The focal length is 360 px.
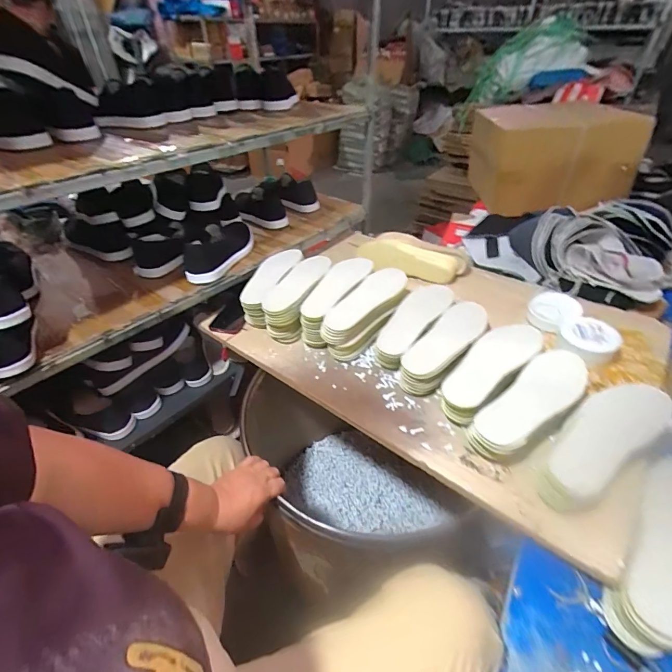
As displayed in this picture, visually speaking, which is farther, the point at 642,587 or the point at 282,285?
the point at 282,285

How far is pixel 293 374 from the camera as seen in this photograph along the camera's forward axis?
751 mm

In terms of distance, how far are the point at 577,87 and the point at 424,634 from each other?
97.47 inches

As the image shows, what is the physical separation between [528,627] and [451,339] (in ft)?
1.487

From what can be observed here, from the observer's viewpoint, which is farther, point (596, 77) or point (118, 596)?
point (596, 77)

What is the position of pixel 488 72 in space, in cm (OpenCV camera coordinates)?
(88.5, -153.2, 211.5)

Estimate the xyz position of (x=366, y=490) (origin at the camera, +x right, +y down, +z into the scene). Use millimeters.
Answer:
(86, 429, 1012)

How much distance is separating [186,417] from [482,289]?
2.869 ft

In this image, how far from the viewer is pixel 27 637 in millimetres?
161

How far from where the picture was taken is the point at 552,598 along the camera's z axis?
473 millimetres

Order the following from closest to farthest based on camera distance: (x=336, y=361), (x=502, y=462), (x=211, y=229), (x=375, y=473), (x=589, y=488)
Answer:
(x=589, y=488)
(x=502, y=462)
(x=336, y=361)
(x=211, y=229)
(x=375, y=473)

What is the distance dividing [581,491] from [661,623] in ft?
0.484

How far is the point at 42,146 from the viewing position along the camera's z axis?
2.372ft

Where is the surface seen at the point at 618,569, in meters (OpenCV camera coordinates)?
(0.353, 0.292, 0.454)

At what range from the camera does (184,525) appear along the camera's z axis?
462 mm

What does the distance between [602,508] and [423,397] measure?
29.7cm

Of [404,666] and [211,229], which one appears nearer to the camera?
[404,666]

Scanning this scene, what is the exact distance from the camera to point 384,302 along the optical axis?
0.771m

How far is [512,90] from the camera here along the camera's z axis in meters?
2.075

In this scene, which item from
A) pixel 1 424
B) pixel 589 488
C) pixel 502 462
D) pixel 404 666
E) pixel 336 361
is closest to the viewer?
pixel 1 424

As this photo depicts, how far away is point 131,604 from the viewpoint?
20.6cm

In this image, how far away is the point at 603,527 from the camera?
48.5cm

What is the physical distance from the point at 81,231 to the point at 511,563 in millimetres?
1233
